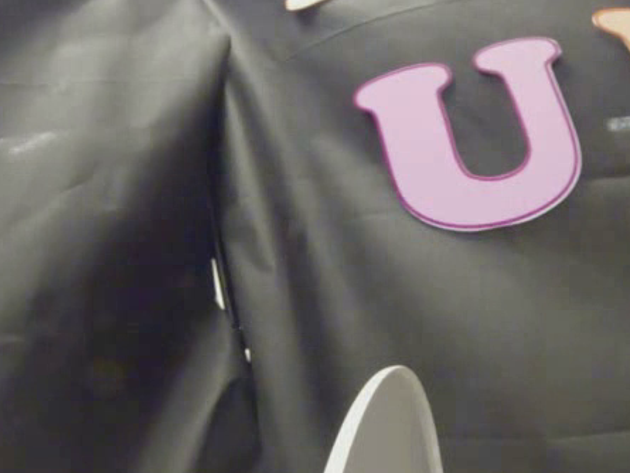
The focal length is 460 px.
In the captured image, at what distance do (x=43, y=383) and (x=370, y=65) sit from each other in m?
0.674

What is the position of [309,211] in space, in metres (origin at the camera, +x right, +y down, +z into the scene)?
(-0.009, -0.042, 0.657)

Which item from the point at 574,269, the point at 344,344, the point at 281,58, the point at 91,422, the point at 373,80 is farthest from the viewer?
the point at 281,58

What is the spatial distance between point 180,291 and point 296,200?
0.232 metres

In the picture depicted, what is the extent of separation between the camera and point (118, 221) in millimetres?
490

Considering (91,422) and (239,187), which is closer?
(91,422)

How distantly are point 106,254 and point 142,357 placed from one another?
0.132 m

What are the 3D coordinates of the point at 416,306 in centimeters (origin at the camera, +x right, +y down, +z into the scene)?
(12.5, 9.7, 54.4)

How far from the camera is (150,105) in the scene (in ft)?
2.072

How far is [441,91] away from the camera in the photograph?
62.6cm

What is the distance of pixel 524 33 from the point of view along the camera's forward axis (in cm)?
58.4

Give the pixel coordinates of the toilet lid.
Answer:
(387,456)

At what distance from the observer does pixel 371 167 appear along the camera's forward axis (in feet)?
2.118

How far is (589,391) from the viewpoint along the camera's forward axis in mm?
422

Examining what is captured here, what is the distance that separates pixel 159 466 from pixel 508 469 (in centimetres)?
39.6

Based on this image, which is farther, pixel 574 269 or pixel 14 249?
pixel 574 269

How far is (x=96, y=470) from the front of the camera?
0.318 m

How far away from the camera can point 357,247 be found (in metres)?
0.608
